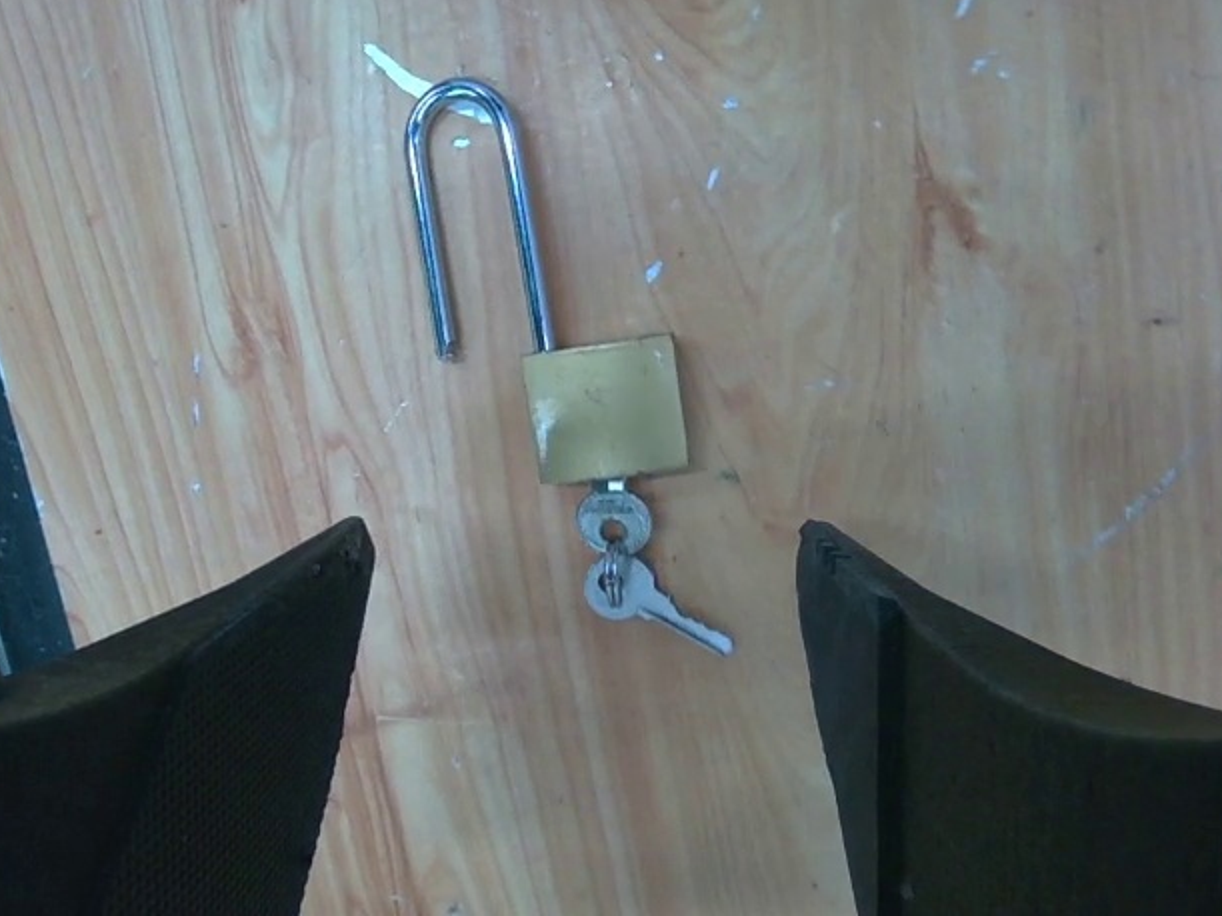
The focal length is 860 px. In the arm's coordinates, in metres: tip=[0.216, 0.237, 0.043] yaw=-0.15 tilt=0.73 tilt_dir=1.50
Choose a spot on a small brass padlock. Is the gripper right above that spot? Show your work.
Small brass padlock: at (607, 421)
Where the gripper would land: (601, 509)
Error right in the picture ≈ 0.001 m
Error up in the picture ≈ 0.018 m
Picture right, in the arm's axes = (cos(yaw), sin(yaw)) = (cos(-0.15), sin(-0.15)) = (0.989, -0.149)
Picture up, in the arm's axes = (-sin(yaw), cos(yaw)) = (0.149, 0.989)
Move = error right × picture right + error up × picture up = 0.001 × (0.989, -0.149) + 0.018 × (0.149, 0.989) = (0.004, 0.018) m
Goal = tip + move = (0.216, 0.237) + (0.004, 0.018) = (0.220, 0.255) m
Distance to move = √(0.004² + 0.018²) = 0.018 m
Lined up (within 0.02 m)? 0.018 < 0.02, so yes
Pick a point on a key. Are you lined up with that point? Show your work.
Key: at (649, 605)
Where the gripper would land: (601, 509)
Error right in the picture ≈ 0.010 m
Error up in the picture ≈ -0.021 m
Picture right, in the arm's axes = (cos(yaw), sin(yaw)) = (cos(-0.15), sin(-0.15)) = (0.989, -0.149)
Picture up, in the arm's axes = (-sin(yaw), cos(yaw)) = (0.149, 0.989)
Move = error right × picture right + error up × picture up = 0.010 × (0.989, -0.149) + (-0.021) × (0.149, 0.989) = (0.007, -0.022) m
Goal = tip + move = (0.216, 0.237) + (0.007, -0.022) = (0.223, 0.215) m
Distance to move = √(0.007² + (-0.022)²) = 0.023 m
Lined up (within 0.02 m)? 0.023 ≥ 0.02, so no
